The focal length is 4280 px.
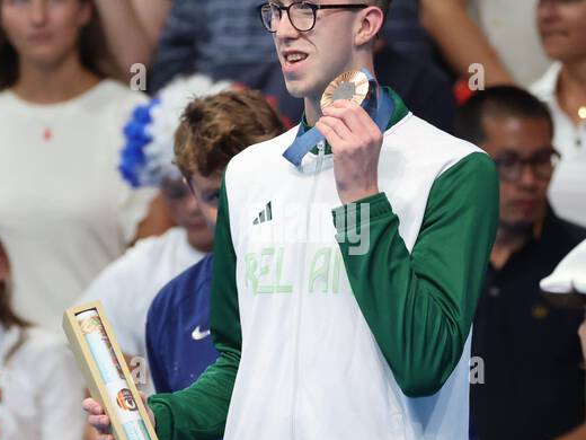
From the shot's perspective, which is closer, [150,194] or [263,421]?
[263,421]

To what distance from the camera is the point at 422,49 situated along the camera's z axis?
15430 mm

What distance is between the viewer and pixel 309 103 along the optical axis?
323 inches

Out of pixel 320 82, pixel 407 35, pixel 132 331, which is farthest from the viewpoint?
pixel 407 35

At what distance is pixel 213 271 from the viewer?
346 inches

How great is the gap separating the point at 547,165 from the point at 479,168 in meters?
5.66

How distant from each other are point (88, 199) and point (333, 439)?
23.0 ft

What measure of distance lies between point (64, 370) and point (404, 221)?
5.92m

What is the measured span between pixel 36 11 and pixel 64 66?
0.31 meters

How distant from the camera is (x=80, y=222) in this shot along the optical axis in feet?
48.6

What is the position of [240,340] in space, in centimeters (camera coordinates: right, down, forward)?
(-11, 24, 865)

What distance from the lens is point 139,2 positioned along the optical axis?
16296 mm

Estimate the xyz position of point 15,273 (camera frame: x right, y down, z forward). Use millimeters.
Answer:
(-961, 185, 14799)

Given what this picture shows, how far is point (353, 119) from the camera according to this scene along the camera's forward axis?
25.1ft

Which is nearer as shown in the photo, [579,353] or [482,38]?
[579,353]

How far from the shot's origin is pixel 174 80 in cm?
1470

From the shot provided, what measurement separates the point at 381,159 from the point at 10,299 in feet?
20.4

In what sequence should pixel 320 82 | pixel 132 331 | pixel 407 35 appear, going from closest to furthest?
1. pixel 320 82
2. pixel 132 331
3. pixel 407 35

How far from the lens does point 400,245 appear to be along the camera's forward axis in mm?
7640

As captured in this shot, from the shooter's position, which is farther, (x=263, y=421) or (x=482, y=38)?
(x=482, y=38)

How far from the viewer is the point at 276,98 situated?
562 inches

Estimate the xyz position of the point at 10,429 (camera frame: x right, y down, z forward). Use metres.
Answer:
(-0.90, 0.67, 13.67)

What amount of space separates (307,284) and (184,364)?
7.86ft
